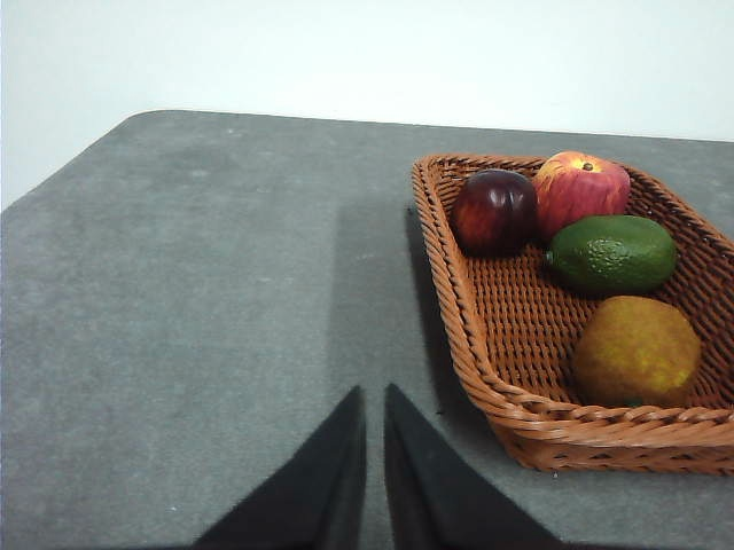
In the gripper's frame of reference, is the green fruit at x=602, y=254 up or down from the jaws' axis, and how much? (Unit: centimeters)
down: 3.2

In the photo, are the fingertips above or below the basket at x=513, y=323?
below

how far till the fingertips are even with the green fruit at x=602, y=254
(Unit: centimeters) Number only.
20.8

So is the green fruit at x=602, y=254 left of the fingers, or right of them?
right

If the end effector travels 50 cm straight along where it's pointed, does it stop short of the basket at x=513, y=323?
no

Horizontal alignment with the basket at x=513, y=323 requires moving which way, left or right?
right

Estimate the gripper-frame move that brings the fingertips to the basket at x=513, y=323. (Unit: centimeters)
right: 8.5, down: 7.2 and forward: 19.1

